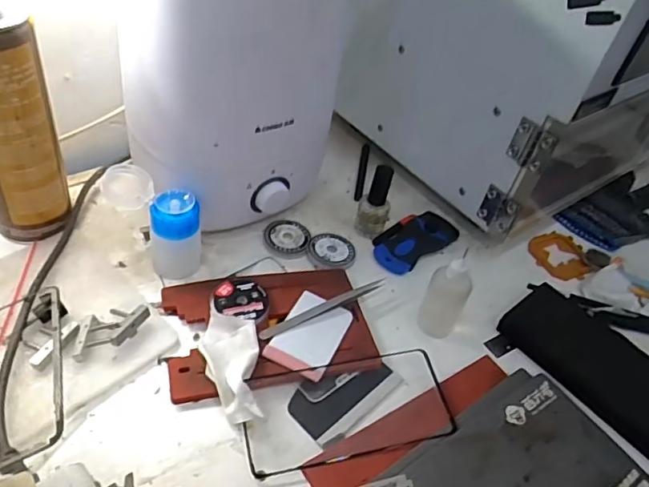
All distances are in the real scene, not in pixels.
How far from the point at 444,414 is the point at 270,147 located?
264 mm

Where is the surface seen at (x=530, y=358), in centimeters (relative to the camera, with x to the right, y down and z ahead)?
(18.3, 10.3, 48.5)

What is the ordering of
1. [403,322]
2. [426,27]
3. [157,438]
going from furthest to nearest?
[426,27] → [403,322] → [157,438]

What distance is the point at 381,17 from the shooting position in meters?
0.568

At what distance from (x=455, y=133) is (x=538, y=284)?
0.174 meters

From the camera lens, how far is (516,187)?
0.517 metres

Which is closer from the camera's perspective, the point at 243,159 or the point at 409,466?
the point at 409,466

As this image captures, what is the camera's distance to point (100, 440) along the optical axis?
37.9 centimetres

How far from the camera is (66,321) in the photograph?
0.430 metres

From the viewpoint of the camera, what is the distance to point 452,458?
1.313ft

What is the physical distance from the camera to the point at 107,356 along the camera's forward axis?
417mm

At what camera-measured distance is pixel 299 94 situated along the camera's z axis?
18.18 inches

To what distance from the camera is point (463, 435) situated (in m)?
0.416

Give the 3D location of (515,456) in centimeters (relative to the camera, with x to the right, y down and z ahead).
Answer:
(14.3, 16.0, 40.7)

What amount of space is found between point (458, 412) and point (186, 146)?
0.305 meters

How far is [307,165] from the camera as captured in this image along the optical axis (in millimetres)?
532

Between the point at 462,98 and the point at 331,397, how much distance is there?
0.317 meters

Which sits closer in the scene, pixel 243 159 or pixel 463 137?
pixel 243 159

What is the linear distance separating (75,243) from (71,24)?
7.68 inches

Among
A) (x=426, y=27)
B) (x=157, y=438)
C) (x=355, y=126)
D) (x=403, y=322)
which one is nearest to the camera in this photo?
(x=157, y=438)

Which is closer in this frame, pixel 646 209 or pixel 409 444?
pixel 409 444

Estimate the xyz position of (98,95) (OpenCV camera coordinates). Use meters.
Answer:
(-0.222, -0.145, 0.534)

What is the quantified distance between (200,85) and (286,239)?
18.0 centimetres
